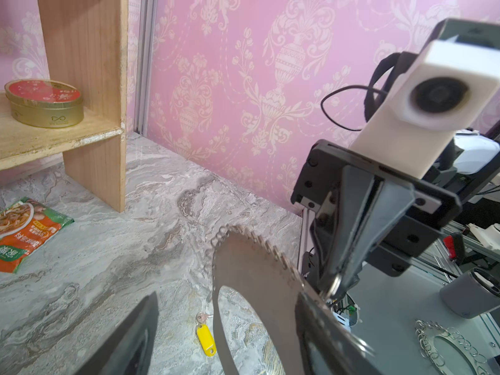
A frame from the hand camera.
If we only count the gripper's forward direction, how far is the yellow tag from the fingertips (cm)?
16
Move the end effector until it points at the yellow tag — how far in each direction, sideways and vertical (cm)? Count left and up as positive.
(3, -30)
